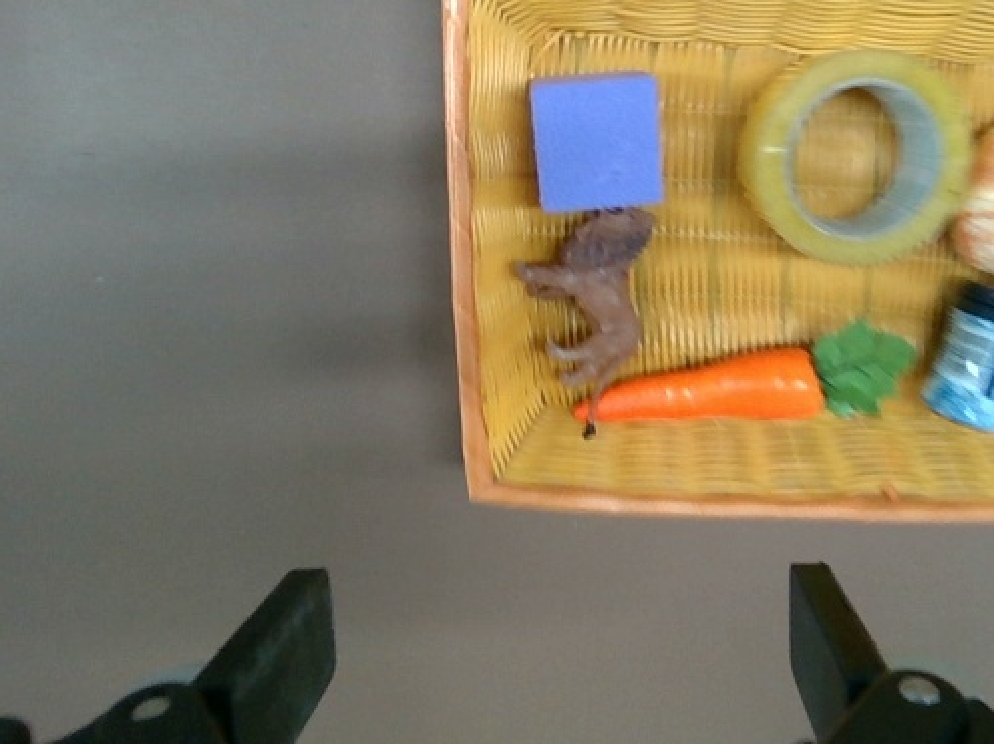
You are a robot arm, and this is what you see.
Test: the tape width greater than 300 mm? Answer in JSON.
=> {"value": false}
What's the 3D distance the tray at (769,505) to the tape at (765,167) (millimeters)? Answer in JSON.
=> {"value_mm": 177}
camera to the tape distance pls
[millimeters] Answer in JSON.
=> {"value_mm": 392}
